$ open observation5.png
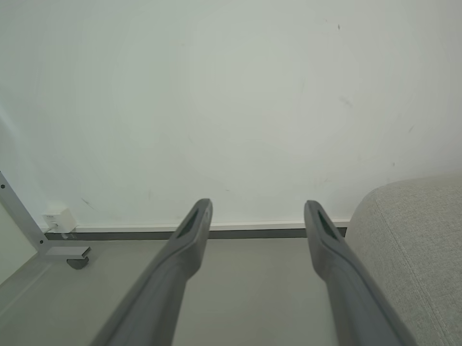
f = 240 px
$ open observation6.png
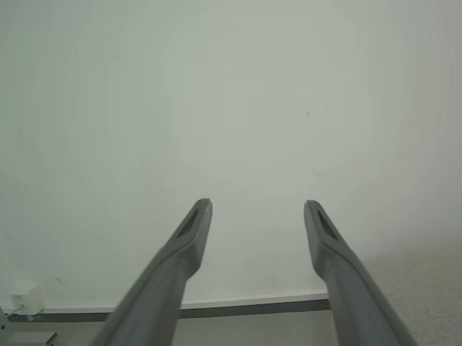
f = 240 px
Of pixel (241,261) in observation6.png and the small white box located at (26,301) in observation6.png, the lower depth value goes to pixel (241,261) in observation6.png.
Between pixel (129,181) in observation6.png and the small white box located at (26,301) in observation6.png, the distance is 60.7 cm.
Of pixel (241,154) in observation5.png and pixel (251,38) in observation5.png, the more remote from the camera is pixel (241,154) in observation5.png.
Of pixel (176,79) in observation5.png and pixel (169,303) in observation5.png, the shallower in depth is pixel (169,303) in observation5.png.
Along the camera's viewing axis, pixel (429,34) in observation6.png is 47.3 cm out.
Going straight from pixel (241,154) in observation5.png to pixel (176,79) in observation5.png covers 25.4 cm.
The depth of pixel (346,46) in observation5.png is 51.0 cm.
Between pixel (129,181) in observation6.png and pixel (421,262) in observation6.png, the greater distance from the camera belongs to pixel (129,181) in observation6.png.
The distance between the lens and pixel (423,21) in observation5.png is 45.0 cm.
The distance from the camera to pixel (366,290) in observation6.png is 6.0 cm.
